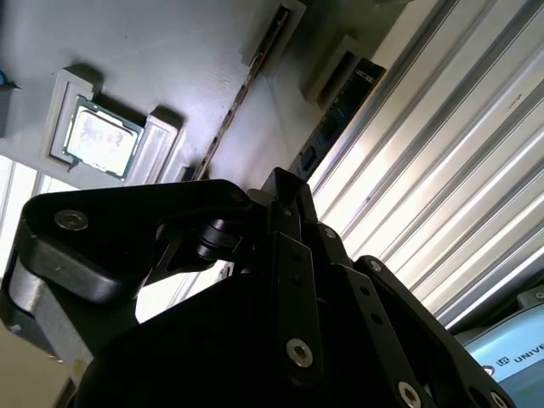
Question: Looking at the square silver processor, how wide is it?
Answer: approx. 3.6 cm

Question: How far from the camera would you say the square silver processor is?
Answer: approx. 18.6 cm

